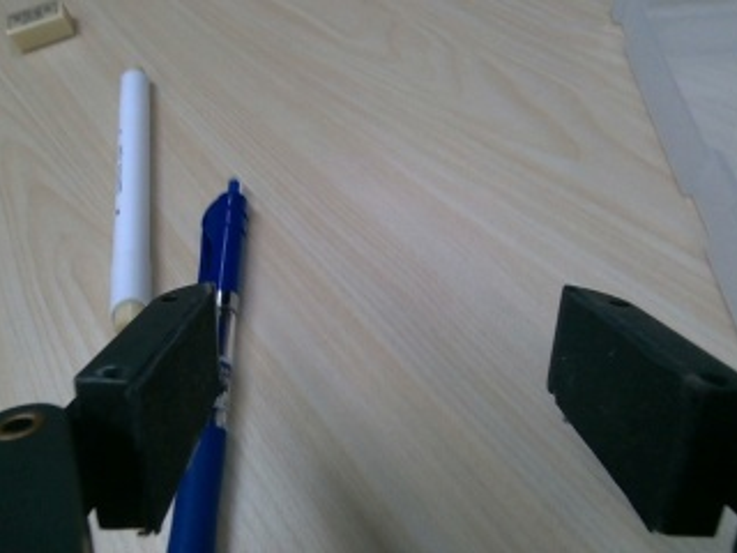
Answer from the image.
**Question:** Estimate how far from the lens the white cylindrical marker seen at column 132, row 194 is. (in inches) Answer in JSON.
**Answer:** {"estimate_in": 7.2}

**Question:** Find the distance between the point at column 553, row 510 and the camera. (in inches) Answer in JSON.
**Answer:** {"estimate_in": 4.9}

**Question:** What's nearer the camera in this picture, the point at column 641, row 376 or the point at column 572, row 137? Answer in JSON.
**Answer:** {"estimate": "point at column 641, row 376"}

